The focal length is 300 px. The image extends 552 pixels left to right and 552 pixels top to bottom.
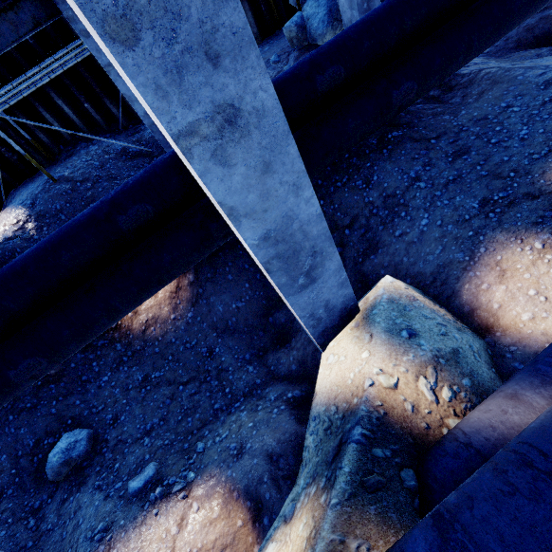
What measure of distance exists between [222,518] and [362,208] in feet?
15.1

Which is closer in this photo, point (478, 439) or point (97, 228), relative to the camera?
point (478, 439)

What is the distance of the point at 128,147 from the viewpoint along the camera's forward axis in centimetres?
852

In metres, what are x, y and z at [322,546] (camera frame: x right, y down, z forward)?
(0.20, 1.14, 1.28)

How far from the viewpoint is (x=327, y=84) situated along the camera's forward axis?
4.18 m

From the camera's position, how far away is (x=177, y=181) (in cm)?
400

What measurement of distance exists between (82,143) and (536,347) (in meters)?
11.0

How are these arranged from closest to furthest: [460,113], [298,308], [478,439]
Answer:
[478,439] < [298,308] < [460,113]

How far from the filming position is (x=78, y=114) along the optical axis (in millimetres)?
8774

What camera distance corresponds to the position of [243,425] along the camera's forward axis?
4.07 metres

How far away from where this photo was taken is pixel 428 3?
166 inches

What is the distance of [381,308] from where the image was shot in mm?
3028

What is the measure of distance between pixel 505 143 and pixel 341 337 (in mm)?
3847

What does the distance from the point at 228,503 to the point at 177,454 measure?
123 cm

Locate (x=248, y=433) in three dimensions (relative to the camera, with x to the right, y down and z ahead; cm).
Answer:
(-34, 202, 389)

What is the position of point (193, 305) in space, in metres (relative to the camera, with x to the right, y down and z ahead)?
(-1.57, 0.57, 5.83)

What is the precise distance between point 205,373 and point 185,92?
469cm

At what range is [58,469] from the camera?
479 cm

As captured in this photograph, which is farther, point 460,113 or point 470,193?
point 460,113

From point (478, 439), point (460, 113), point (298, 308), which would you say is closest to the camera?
point (478, 439)

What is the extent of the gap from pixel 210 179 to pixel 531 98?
18.5 feet

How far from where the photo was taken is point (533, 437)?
4.41 ft

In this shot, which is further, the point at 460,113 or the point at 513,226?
the point at 460,113
